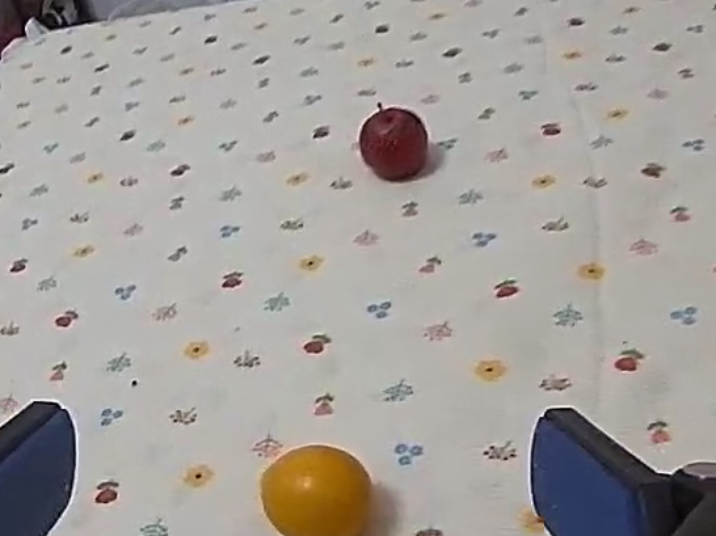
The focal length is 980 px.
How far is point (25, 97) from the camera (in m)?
0.472
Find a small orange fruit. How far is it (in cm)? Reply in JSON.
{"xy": [319, 489], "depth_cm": 20.9}
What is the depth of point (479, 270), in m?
0.287
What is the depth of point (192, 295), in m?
0.310
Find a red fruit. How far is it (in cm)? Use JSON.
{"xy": [391, 140], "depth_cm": 33.0}
